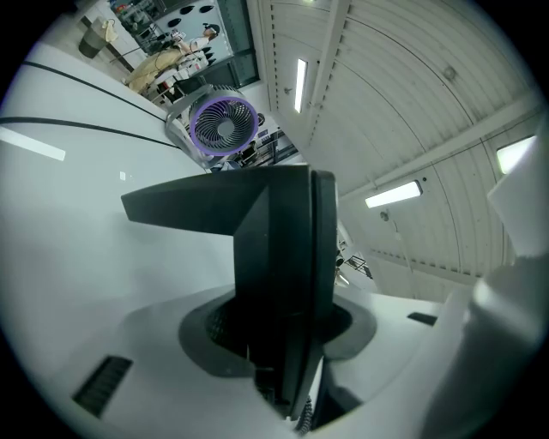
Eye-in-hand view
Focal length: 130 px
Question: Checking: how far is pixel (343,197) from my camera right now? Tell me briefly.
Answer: The camera is 3.31m from pixel (343,197).

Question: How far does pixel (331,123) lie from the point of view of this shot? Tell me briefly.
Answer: About 2.26m.

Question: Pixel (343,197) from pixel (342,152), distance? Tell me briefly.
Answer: 1.26m

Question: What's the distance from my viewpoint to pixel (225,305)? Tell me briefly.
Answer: Its depth is about 0.07m.

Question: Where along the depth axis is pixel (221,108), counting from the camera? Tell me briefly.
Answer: The camera is 0.21m from pixel (221,108).

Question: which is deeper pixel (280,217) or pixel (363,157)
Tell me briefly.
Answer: That would be pixel (363,157).

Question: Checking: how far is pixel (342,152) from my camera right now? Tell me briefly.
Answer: The camera is 2.51m from pixel (342,152).

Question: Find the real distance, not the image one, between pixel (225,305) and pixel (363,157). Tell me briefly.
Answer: Looks like 2.91m.

